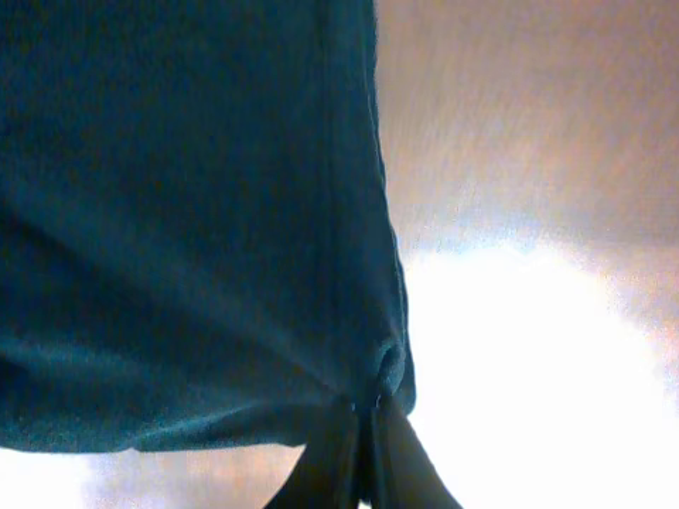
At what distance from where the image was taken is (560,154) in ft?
1.06

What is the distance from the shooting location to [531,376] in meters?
0.36

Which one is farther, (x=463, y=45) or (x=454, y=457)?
(x=454, y=457)

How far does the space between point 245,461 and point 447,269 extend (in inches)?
8.80

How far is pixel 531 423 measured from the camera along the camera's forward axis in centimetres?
37.3

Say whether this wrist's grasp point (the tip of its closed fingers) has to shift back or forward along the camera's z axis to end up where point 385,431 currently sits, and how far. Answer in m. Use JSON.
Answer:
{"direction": "back", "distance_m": 0.021}

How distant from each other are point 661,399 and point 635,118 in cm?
23.5

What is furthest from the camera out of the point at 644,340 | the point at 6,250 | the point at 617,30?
the point at 644,340

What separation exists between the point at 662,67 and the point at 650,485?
13.86 inches

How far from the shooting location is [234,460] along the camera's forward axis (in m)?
0.37

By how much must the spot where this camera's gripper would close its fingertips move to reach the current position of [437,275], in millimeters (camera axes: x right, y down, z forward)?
(69, -19, 247)

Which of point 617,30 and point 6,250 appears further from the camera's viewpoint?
point 617,30

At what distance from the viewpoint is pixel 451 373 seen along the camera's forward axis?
0.36 meters

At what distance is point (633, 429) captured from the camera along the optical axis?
377 mm

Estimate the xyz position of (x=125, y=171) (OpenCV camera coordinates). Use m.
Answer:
(-0.124, -0.048, 0.272)

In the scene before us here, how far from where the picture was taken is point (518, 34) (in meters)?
0.30

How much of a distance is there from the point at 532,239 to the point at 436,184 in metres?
0.09

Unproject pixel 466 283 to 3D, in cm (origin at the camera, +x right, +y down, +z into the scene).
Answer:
(9.6, 2.2, 34.4)

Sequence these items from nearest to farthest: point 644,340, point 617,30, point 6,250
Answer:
point 6,250 → point 617,30 → point 644,340

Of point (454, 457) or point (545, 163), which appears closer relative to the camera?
point (545, 163)

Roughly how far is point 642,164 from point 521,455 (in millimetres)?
254

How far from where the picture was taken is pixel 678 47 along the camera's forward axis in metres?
0.31

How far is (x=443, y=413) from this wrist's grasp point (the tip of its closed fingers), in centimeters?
30.1

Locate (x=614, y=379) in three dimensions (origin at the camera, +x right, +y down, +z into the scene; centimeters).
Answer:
(22.8, 10.3, 36.5)

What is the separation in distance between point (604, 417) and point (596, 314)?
0.10 metres

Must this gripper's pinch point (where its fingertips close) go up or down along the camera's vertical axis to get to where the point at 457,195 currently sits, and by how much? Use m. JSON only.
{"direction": "up", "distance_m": 0.077}

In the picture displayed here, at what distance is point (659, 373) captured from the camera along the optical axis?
36.6 centimetres
